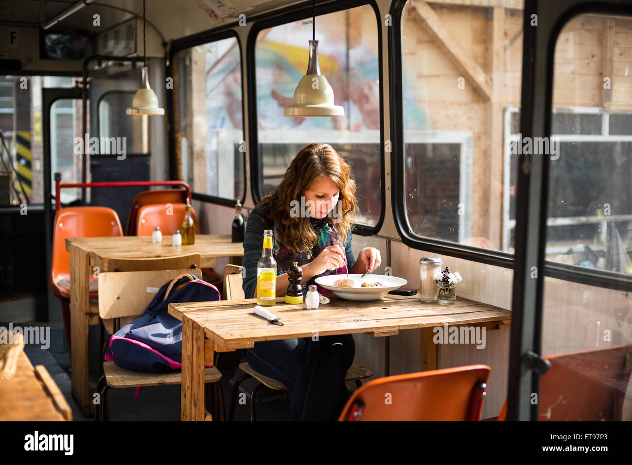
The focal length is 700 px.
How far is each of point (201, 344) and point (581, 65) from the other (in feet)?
5.00

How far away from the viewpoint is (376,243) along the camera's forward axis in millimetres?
3854

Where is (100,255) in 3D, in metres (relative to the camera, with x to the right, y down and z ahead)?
(-1.22, 0.13, 3.95)

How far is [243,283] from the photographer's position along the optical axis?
2998 mm

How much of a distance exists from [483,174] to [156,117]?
12.9 feet

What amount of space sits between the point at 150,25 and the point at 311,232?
159 inches

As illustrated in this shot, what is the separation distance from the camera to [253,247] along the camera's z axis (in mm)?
2990

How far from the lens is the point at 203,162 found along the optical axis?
6320 mm

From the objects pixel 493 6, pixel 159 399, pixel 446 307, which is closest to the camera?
pixel 446 307

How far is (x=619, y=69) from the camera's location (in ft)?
7.03

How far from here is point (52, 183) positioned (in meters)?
8.17

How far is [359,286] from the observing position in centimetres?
289

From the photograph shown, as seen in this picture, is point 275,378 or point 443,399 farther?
point 275,378

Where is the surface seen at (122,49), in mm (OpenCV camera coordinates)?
(-1767, -1674, 6344)

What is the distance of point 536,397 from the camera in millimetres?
1514

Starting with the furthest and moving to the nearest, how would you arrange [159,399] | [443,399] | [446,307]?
[159,399]
[446,307]
[443,399]

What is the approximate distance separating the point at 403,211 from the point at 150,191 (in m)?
2.82

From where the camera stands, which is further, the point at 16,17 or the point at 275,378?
the point at 16,17

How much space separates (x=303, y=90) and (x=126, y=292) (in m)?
1.32

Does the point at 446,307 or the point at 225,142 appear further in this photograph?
the point at 225,142

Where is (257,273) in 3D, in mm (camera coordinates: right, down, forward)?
(-234, 163, 2799)

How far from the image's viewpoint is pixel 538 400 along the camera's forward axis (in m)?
1.53

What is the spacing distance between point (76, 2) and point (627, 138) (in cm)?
468
